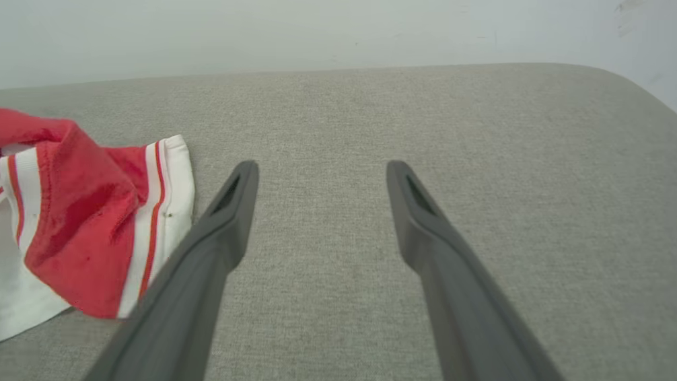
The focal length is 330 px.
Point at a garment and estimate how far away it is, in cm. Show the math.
Pixel: (40, 217)
Edges: (21, 331), (54, 119)
Size in pixels = sqrt((54 - 21)**2 + (331 - 119)**2) = 215 px
Physical size ~ 13.2 cm
Distance = focal length * physical size / size in pixels = 330 * 13.2 / 215 = 20.3 cm
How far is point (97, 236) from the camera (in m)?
0.203
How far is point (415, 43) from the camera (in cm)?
55.5
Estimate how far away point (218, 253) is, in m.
0.076
